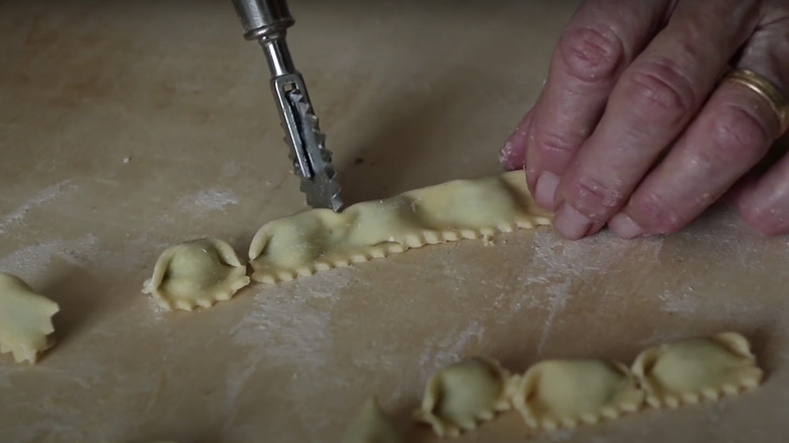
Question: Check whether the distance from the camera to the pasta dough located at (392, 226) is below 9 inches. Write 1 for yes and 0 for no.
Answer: 0

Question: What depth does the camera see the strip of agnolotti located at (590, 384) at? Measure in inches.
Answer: 13.5 inches

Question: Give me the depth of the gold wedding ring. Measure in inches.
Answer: 14.1 inches

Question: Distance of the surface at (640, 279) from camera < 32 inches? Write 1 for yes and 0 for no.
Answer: 1

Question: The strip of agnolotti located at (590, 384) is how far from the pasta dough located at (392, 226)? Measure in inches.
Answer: 3.5 inches

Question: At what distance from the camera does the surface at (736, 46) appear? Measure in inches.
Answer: 14.4 inches

